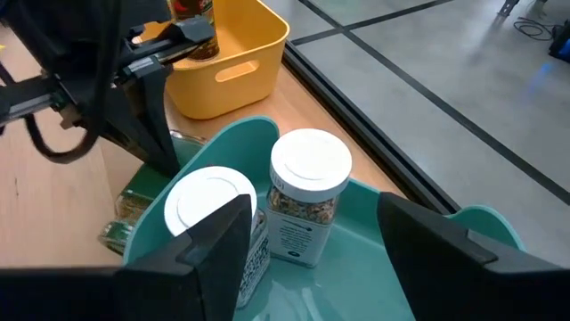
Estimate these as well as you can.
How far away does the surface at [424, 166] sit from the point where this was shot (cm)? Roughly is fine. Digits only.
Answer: 142
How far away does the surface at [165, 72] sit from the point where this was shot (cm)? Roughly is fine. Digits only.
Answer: 22
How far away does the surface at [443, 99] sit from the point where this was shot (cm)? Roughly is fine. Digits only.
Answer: 174
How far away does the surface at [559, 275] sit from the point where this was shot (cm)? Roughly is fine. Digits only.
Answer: 4
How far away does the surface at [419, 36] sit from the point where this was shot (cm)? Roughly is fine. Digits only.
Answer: 220
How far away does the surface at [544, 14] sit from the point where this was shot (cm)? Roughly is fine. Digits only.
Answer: 247
